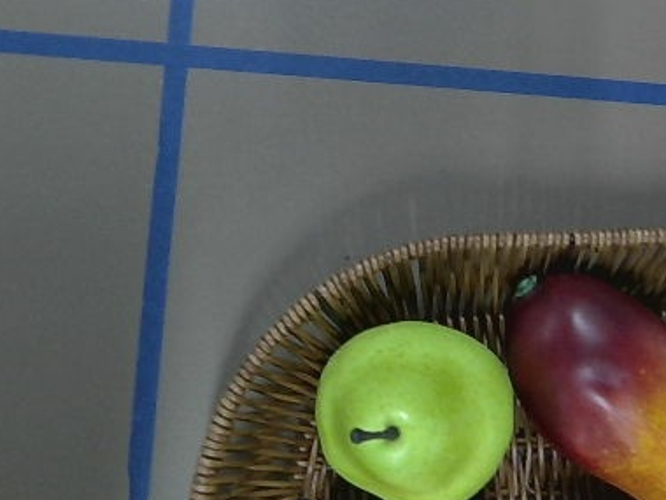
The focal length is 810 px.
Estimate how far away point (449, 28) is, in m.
0.363
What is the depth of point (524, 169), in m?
0.363
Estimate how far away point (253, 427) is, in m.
0.326
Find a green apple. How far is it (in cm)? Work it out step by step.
Pixel: (414, 400)
Edge pixels: (324, 366), (503, 456)
Apparent span = sqrt((503 - 324)^2 + (456 - 366)^2) = 200 px
True span ≈ 7.3 cm
Depth = focal length * true span / apparent span = 810 * 7.3 / 200 = 29.6 cm
